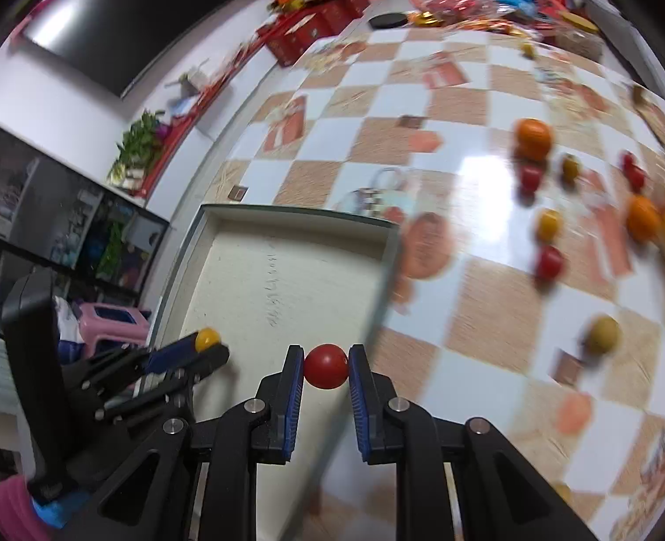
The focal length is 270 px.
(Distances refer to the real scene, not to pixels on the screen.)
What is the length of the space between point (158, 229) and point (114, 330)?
2.099 ft

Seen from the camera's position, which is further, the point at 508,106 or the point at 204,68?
the point at 204,68

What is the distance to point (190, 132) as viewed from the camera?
1239mm

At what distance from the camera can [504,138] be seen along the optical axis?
0.592 ft

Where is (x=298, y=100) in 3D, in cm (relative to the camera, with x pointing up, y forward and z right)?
(23.1, 31.1, -4.4)

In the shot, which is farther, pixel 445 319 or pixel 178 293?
pixel 178 293

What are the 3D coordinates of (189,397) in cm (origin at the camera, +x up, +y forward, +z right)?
(-7.5, 13.2, -8.6)

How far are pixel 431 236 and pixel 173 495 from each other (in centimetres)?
19.7

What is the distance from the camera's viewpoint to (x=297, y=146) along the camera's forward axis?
278mm

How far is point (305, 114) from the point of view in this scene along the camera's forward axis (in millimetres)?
293

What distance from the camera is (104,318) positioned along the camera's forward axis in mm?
869

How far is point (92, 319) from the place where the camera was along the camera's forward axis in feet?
2.596

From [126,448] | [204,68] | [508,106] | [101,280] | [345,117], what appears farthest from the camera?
[204,68]

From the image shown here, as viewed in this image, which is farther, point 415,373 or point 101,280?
point 101,280

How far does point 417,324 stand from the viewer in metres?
0.167

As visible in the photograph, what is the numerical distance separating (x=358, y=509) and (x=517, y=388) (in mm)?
136

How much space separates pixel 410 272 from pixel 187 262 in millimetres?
219

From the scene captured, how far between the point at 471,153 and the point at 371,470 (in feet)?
0.832

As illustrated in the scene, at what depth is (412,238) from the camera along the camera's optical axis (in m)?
0.188

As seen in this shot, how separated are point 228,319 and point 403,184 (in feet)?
0.627

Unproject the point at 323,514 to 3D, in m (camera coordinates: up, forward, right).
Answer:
(-0.182, 0.141, -0.005)

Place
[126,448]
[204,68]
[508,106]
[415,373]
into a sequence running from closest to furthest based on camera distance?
1. [126,448]
2. [415,373]
3. [508,106]
4. [204,68]

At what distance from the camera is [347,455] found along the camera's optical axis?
0.154m
